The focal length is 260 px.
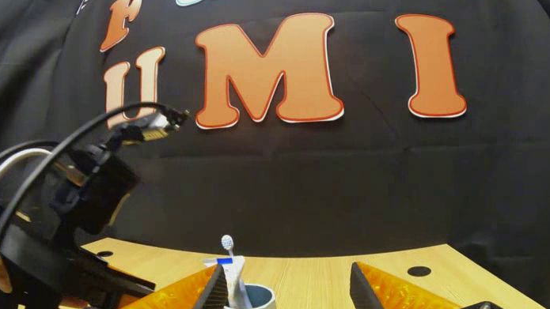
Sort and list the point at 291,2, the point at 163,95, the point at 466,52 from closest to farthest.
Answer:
the point at 466,52 < the point at 291,2 < the point at 163,95

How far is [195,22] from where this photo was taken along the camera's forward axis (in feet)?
2.147

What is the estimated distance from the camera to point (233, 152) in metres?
0.620

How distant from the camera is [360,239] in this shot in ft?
1.805

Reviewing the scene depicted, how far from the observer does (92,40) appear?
2.640ft

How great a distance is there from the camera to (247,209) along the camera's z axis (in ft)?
2.032

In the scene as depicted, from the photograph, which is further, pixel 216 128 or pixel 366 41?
pixel 216 128

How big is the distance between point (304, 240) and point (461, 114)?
1.657 feet

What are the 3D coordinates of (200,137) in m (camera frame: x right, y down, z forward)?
(-0.193, -0.052, 0.643)

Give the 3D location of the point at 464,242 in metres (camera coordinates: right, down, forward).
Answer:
(0.477, 0.250, 0.474)

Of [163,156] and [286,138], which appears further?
[163,156]

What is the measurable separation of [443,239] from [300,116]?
495 mm

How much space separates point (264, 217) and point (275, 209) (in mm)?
38

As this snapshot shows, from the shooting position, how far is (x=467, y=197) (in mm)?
468

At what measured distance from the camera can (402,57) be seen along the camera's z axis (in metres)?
0.492

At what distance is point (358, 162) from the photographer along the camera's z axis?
0.539 m

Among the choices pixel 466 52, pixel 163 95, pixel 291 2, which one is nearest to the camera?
pixel 466 52

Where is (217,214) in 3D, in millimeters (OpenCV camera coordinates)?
(-152, 178, 643)

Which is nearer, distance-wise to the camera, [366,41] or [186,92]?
[366,41]

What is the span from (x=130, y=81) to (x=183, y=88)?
0.253 meters

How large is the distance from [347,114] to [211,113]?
0.332 m

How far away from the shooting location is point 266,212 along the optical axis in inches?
23.89

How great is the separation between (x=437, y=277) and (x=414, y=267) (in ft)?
0.226
